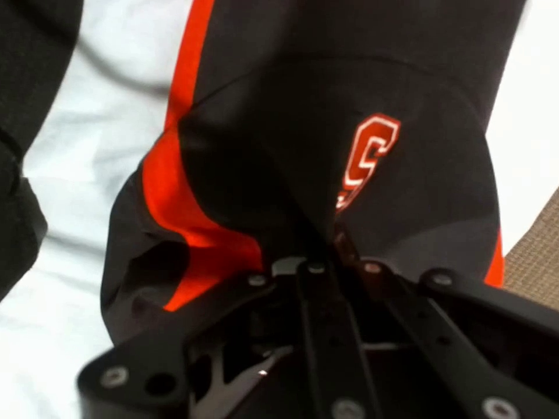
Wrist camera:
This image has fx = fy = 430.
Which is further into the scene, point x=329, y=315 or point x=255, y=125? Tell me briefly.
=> Looks like point x=255, y=125.
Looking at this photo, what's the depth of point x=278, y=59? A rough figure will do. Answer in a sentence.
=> The depth is 17 centimeters.
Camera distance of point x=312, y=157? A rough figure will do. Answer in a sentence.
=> It's roughly 16 centimeters from the lens.
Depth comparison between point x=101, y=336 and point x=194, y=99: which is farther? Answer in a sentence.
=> Point x=101, y=336 sits farther back.
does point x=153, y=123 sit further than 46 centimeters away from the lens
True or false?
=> false
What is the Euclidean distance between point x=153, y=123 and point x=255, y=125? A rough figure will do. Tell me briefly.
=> About 6 centimeters apart.
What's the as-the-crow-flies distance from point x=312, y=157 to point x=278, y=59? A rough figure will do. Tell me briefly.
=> ~4 centimeters
